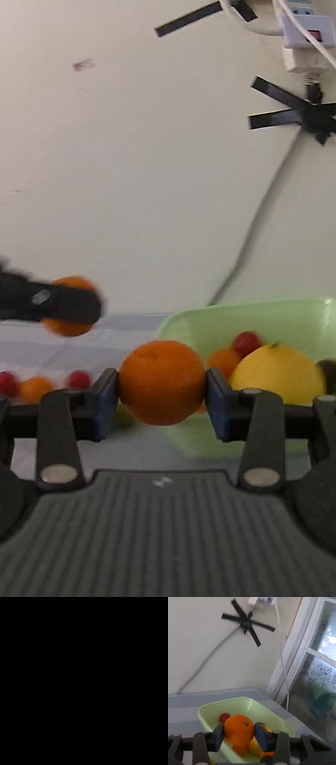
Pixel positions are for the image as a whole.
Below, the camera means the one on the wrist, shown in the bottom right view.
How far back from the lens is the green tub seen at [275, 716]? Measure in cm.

31.7cm.

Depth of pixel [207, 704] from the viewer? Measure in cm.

26.8cm.

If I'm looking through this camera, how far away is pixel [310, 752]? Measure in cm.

6.7cm.

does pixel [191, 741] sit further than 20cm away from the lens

No.

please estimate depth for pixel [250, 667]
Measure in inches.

20.3in.

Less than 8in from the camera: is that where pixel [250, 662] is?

No.

